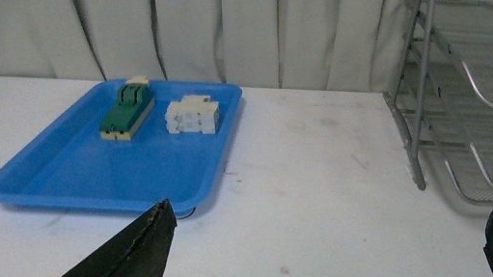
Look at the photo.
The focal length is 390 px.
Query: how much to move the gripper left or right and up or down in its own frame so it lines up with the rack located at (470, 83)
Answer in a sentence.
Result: It's 181 millimeters right and 93 millimeters down.
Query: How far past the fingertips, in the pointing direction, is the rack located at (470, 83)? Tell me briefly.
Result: 291 millimeters in the pointing direction.
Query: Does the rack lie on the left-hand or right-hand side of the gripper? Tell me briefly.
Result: Right, I think.
